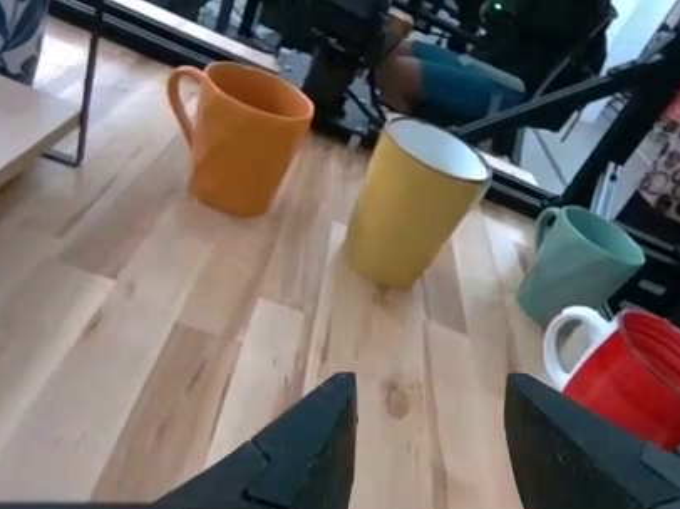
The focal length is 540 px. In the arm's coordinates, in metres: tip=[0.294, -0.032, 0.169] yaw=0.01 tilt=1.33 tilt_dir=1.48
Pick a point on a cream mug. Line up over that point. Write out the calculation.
Cream mug: at (412, 203)
Going straight down, the gripper lands: below the image
Error right in the image ≈ 0.045 m
Error up in the image ≈ 0.308 m
Image right, in the arm's axes = (cos(yaw), sin(yaw)) = (cos(0.01), sin(0.01)) = (1.000, 0.010)
Image up, in the arm's axes = (-sin(yaw), cos(yaw)) = (-0.010, 1.000)
Move = error right * image right + error up * image up = 0.045 * (1.000, 0.010) + 0.308 * (-0.010, 1.000) = (0.042, 0.308) m
Target = tip + move = (0.294, -0.032) + (0.042, 0.308) = (0.336, 0.276) m
Distance to move = sqrt(0.042^2 + 0.308^2) = 0.311 m
Lined up already (within 0.02 m)? 0.311 >= 0.02, so no
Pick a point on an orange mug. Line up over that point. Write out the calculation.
Orange mug: at (245, 136)
Going straight down, the gripper lands: below the image
Error right in the image ≈ -0.089 m
Error up in the image ≈ 0.326 m
Image right, in the arm's axes = (cos(yaw), sin(yaw)) = (cos(0.01), sin(0.01)) = (1.000, 0.010)
Image up, in the arm's axes = (-sin(yaw), cos(yaw)) = (-0.010, 1.000)
Move = error right * image right + error up * image up = -0.089 * (1.000, 0.010) + 0.326 * (-0.010, 1.000) = (-0.092, 0.325) m
Target = tip + move = (0.294, -0.032) + (-0.092, 0.325) = (0.202, 0.293) m
Distance to move = sqrt((-0.092)^2 + 0.325^2) = 0.338 m
Lined up already (within 0.02 m)? 0.338 >= 0.02, so no
